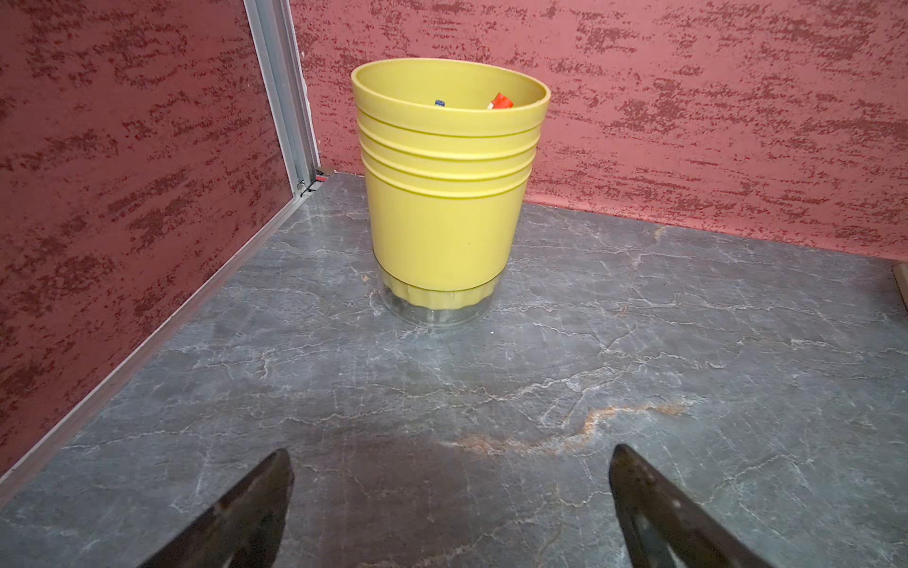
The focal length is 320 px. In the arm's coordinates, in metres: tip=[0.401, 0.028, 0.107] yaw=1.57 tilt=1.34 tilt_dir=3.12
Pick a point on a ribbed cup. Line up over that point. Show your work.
Ribbed cup: at (441, 196)
Spot straight below the gripper: (435, 551)
Gap right in the image ~ -0.007 m
Gap up in the image ~ 0.123 m
Image right, in the arm's axes = (cos(yaw), sin(yaw)) = (cos(1.57), sin(1.57)) = (0.001, 1.000)
Image up, in the arm's axes = (-sin(yaw), cos(yaw)) = (-1.000, 0.001)
Move = gap right * image right + gap up * image up = -0.007 * (0.001, 1.000) + 0.123 * (-1.000, 0.001) = (-0.123, -0.007) m
New position = tip + move = (0.401, 0.028) + (-0.123, -0.007) = (0.278, 0.021) m
Distance to move = sqrt((-0.123)**2 + (-0.007)**2) = 0.123 m
Lined up to begin with (within 0.02 m)? 0.123 >= 0.02, so no
